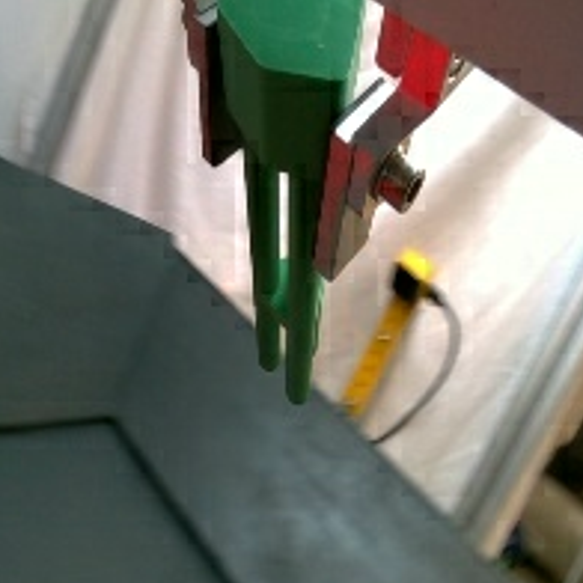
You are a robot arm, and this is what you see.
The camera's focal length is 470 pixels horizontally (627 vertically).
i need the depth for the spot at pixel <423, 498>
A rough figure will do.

54 centimetres

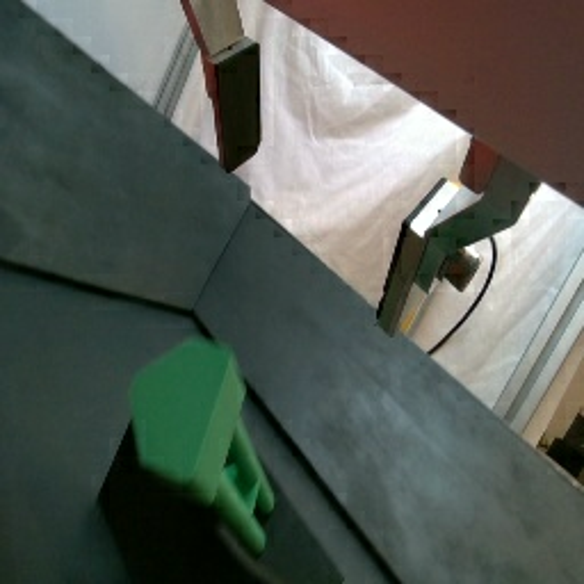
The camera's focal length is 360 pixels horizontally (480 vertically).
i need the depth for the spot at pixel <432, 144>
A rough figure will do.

61 centimetres

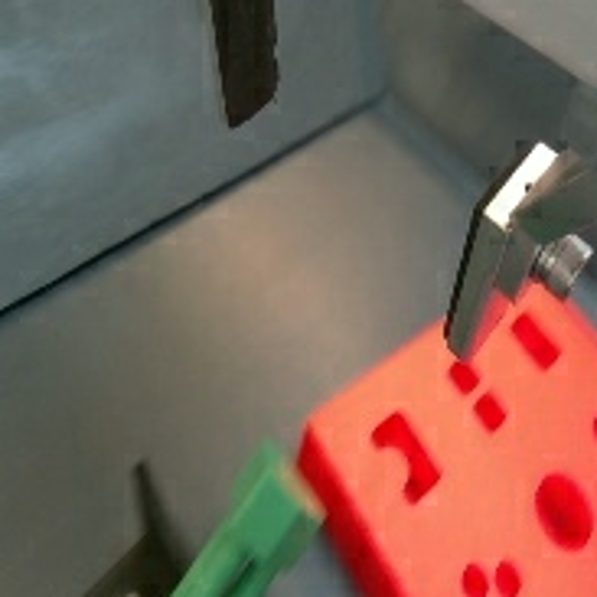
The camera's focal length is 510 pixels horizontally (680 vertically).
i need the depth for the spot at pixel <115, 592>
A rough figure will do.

29 centimetres

